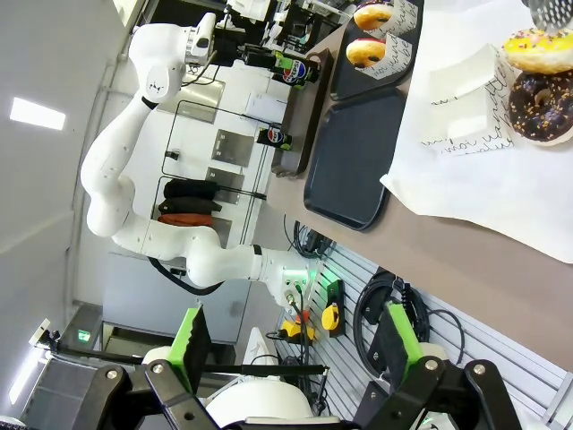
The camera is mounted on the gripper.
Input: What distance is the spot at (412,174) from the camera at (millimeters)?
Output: 379 mm.
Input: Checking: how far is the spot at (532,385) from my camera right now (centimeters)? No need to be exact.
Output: 28 cm.
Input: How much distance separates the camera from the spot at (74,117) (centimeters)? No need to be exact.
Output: 282 cm.
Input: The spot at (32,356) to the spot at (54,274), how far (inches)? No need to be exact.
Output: 38 in.
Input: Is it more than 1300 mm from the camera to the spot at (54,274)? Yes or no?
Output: Yes.
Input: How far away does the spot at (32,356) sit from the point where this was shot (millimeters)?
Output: 2274 mm.
